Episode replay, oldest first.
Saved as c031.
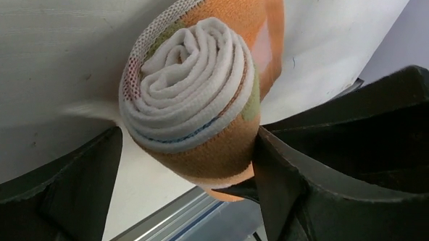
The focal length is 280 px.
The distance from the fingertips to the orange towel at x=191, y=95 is 0.050m.
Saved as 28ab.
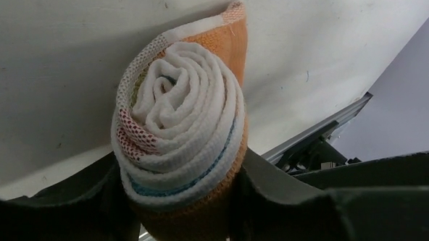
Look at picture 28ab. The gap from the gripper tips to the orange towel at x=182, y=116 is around 0.061m.
